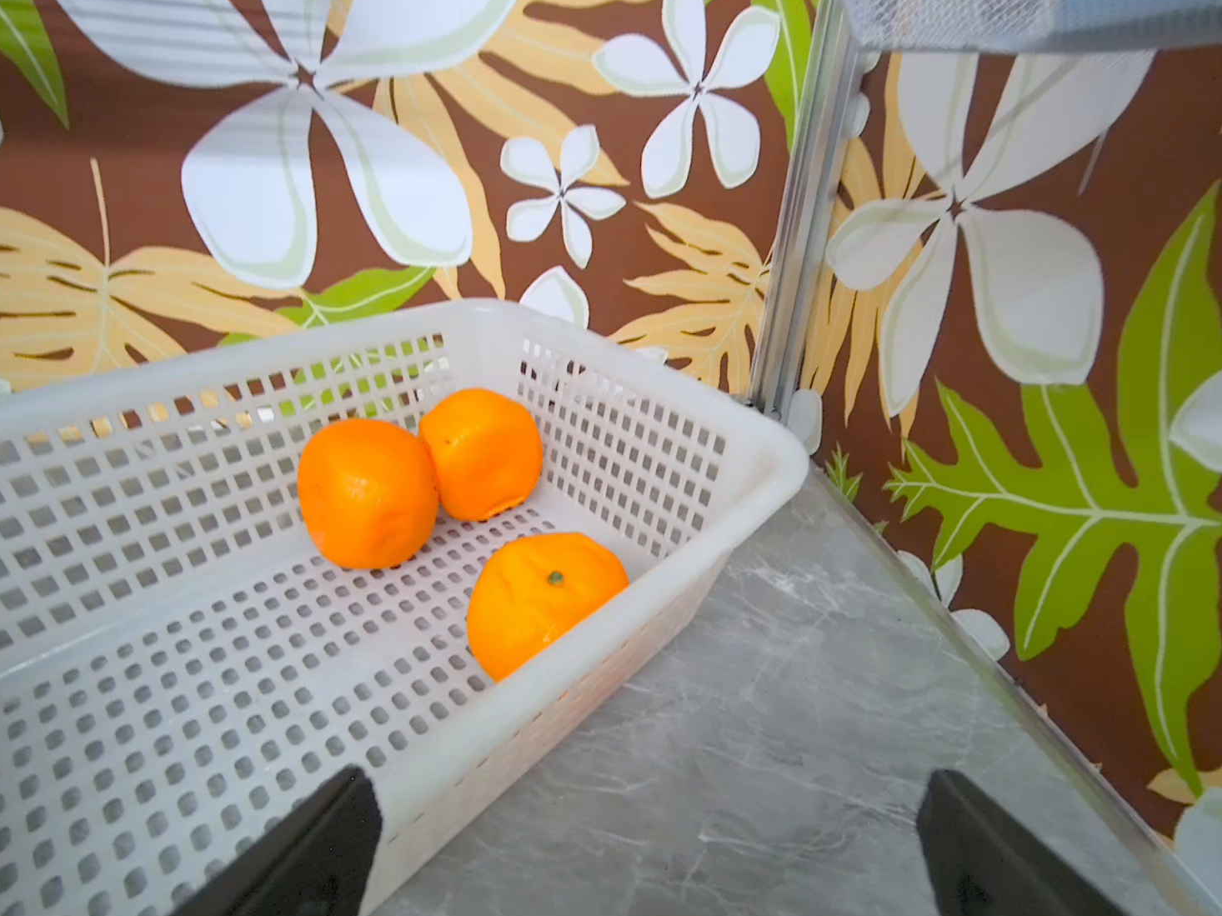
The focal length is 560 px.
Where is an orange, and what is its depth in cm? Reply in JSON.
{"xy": [552, 577], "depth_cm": 24.7}
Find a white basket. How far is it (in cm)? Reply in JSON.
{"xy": [124, 667], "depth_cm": 25.2}
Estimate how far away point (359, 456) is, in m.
0.285
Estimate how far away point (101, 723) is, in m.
0.232
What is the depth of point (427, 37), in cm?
37.3
